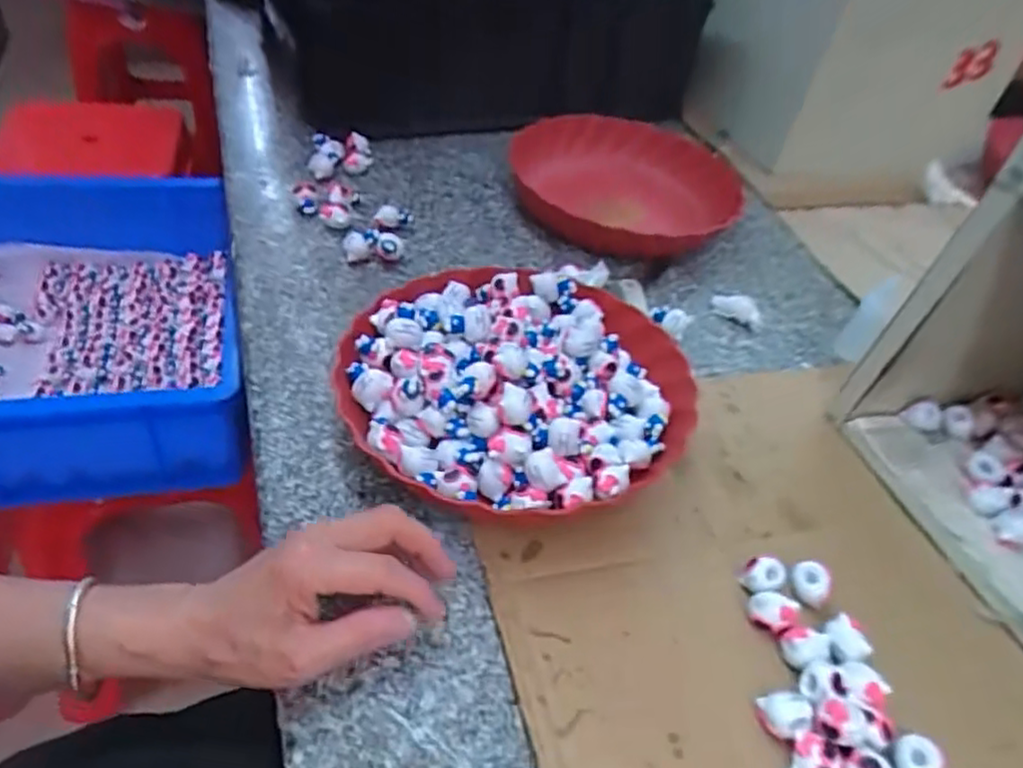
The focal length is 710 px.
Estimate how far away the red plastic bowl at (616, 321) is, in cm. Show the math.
Edges: (333, 393), (697, 393)
Real span ≈ 26.2 cm
Span in pixels = 697 − 333 = 364 px
Distance from the camera = focal length × real span / span in pixels = 710 × 26.2 / 364 = 51.1 cm
